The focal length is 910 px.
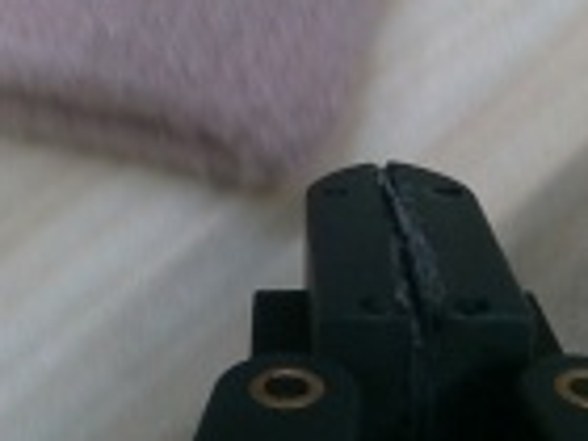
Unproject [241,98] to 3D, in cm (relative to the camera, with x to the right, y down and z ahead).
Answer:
(-0.7, -1.5, 11.5)

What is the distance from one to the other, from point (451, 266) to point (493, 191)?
0.146 ft

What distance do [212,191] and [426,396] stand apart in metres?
0.057

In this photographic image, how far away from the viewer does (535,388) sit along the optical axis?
7.2 centimetres

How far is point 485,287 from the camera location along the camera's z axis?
0.081 m

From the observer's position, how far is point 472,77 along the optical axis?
0.130 metres

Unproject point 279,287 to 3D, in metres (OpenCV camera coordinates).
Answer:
(-0.002, 0.009, 0.122)

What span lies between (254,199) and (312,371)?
5.5 cm

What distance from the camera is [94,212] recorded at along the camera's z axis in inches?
4.98

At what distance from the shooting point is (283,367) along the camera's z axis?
0.074 m

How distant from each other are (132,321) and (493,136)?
56 millimetres

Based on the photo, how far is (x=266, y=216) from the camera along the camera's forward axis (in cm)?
12.5

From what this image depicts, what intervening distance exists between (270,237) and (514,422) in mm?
58

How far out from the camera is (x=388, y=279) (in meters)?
0.082

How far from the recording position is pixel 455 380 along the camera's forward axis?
3.04 inches

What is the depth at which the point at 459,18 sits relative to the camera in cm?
13.4

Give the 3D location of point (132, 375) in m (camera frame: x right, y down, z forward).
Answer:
(-0.021, 0.020, 0.119)

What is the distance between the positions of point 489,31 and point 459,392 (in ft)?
0.233
